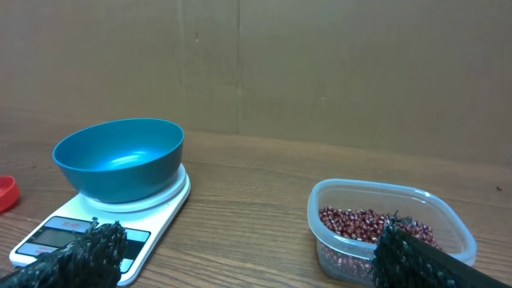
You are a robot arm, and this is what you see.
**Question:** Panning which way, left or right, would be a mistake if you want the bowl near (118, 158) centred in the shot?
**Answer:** right

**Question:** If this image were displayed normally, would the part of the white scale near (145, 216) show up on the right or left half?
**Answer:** left

